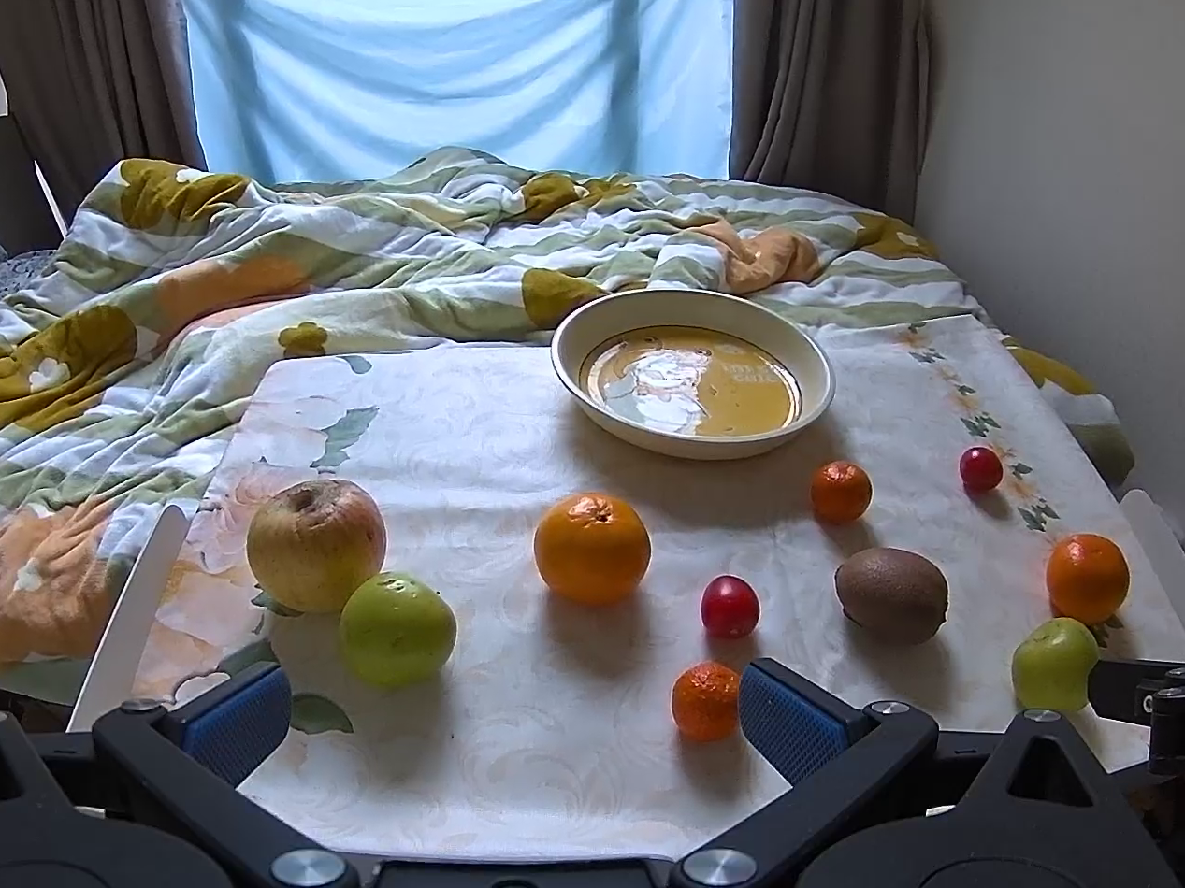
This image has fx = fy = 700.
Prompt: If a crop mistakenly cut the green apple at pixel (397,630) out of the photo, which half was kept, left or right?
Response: Right.

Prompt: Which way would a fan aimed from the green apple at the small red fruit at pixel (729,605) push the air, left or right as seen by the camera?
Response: Right.

